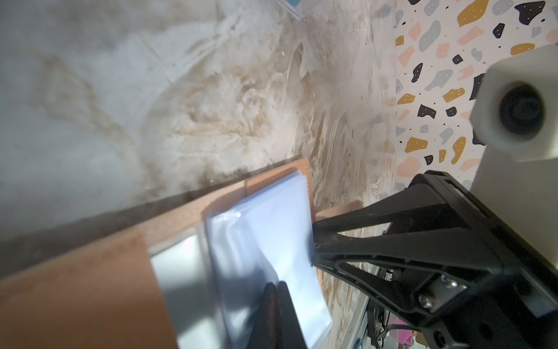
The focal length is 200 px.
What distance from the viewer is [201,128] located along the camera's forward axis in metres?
0.074

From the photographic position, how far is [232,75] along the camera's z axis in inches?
3.32

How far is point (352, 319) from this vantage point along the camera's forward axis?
9.34 inches

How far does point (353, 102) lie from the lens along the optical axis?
0.727 ft

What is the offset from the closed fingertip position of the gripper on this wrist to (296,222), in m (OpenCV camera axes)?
(0.013, -0.030, 0.019)

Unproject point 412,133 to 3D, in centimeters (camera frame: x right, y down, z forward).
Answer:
(39.1, -13.2, 55.7)

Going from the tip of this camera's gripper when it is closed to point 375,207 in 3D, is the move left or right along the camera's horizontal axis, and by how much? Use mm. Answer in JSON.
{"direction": "right", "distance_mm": 64}

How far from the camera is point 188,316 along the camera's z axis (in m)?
0.067

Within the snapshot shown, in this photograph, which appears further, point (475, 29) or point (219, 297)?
point (475, 29)

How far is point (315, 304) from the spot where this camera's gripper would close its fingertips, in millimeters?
48

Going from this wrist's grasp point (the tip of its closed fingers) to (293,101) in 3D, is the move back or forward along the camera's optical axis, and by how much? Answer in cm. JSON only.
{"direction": "forward", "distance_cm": 2.9}

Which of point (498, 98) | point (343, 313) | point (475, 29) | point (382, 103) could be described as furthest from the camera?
point (475, 29)

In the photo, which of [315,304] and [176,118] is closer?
[176,118]

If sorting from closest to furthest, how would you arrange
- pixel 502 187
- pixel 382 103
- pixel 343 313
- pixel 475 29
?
pixel 502 187, pixel 343 313, pixel 382 103, pixel 475 29

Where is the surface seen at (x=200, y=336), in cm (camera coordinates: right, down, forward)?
(-2.7, 5.1, 7.0)

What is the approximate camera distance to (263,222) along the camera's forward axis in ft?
0.306

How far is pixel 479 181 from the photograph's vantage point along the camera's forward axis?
0.119 metres

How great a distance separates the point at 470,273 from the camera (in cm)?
9.3

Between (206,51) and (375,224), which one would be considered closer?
(206,51)

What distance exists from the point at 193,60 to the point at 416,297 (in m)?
0.161

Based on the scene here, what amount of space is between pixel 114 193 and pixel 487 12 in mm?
734

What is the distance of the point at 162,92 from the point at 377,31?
37.8 centimetres

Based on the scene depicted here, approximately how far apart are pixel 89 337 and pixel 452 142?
70.8cm

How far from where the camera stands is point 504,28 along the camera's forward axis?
429mm

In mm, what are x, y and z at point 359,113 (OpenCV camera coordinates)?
(102, -79, 238)

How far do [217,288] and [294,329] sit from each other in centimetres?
3.1

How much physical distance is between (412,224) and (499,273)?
0.042 metres
